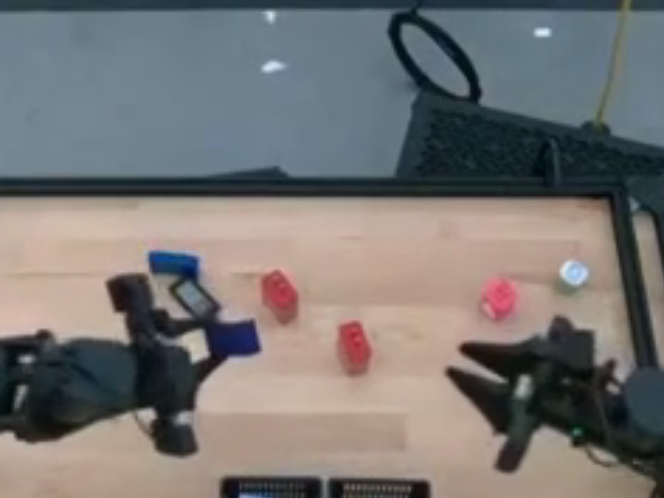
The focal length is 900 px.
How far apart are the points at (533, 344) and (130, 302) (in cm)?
39.2
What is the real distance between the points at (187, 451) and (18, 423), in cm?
17.5
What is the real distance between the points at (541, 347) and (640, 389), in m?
0.128
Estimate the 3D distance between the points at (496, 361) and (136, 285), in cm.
36.2
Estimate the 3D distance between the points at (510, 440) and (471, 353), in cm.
12.8
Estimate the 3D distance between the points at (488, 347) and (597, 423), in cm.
12.4
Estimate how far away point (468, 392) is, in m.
0.861
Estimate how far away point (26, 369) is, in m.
0.764
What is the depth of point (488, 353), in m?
0.887
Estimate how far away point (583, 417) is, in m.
0.830
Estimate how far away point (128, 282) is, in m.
0.822
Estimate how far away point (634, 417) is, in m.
0.780
